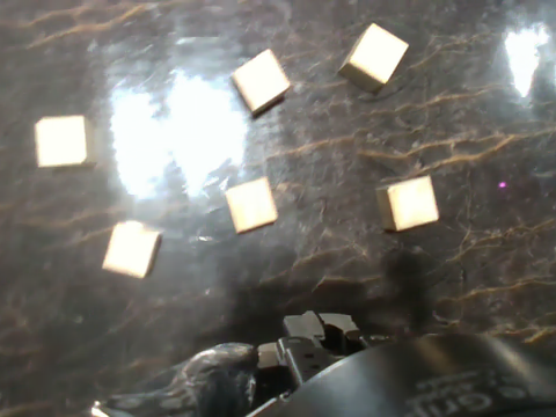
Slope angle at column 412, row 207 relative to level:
0 degrees
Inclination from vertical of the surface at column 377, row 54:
89 degrees
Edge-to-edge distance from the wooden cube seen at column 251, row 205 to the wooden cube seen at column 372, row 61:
9.5 cm
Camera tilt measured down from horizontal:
83 degrees
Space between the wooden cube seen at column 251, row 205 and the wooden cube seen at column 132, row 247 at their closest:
5.1 cm
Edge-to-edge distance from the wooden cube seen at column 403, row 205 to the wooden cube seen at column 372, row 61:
6.8 cm
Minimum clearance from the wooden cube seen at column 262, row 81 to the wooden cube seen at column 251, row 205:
4.5 cm
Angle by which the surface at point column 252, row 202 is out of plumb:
86 degrees
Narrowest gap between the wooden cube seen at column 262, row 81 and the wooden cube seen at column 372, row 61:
4.0 cm
